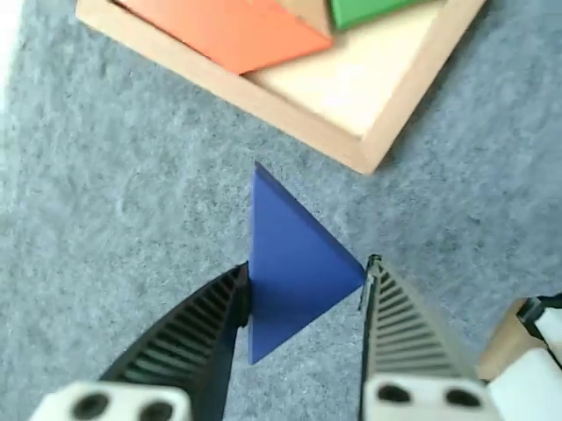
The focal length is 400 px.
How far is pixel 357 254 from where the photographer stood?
16.4 centimetres

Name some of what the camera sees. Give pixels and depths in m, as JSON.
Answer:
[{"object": "orange wooden parallelogram", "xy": [236, 32], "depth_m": 0.130}, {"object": "dark blue wooden triangle", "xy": [290, 258], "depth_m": 0.117}]

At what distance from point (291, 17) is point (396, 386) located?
109 mm

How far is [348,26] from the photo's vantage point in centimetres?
12.7

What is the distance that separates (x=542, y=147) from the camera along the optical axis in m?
0.14

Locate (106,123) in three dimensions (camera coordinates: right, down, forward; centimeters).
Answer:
(-6.7, -3.4, 15.4)

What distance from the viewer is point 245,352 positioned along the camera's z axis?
7.34 inches

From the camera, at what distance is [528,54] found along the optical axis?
0.433ft

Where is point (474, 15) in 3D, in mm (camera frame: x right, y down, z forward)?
(60, -60, 123)

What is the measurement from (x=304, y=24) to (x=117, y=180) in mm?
95

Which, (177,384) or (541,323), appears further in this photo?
(541,323)

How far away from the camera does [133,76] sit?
0.482 feet

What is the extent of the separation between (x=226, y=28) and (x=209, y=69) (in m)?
0.01

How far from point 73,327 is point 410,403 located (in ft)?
0.56

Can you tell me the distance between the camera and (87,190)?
165 mm

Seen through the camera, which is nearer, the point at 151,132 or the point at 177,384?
the point at 177,384

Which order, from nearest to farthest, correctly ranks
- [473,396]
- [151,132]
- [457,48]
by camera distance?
[473,396] → [457,48] → [151,132]

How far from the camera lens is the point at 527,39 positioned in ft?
0.43
